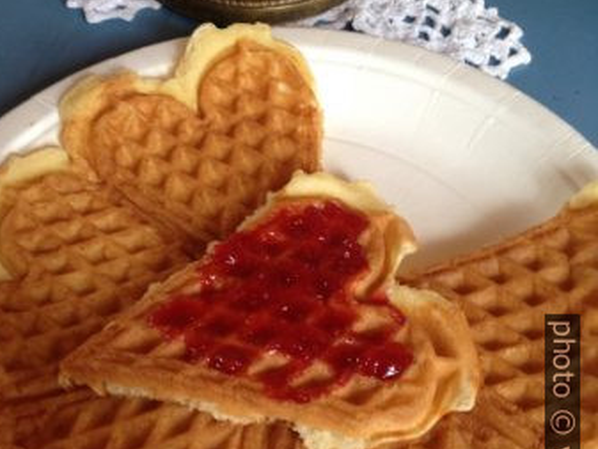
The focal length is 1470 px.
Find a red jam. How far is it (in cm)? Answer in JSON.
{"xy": [288, 304], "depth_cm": 36.8}
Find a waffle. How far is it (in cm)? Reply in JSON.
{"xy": [297, 327], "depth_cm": 36.3}
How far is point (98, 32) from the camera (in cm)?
47.8
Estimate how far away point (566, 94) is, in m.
0.46
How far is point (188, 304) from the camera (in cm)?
37.0
